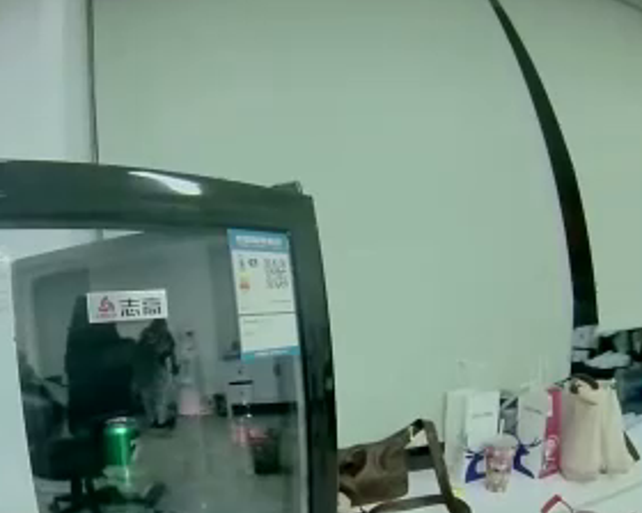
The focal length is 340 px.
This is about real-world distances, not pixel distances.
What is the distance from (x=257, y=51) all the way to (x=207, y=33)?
0.731ft

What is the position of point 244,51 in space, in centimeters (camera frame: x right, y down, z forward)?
(-23.3, -80.2, 132.1)

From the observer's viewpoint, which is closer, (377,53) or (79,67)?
(79,67)

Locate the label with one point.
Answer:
(136, 303)

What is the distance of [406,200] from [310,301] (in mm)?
1020

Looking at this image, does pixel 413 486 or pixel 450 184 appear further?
pixel 450 184

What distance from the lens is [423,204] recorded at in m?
1.313

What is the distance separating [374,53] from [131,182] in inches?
57.44

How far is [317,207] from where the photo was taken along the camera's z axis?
1218mm

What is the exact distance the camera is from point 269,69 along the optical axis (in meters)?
1.316

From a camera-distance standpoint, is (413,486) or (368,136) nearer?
(413,486)

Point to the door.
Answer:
(218, 376)

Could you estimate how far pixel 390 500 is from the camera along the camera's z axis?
94.7 centimetres

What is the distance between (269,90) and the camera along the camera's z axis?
129.2cm

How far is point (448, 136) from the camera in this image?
4.608 ft

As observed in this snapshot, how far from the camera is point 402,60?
1.450m

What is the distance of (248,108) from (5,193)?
120.4 cm

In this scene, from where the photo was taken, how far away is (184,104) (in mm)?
1215

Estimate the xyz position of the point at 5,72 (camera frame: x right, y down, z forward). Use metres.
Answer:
(-1.088, -0.829, 0.960)
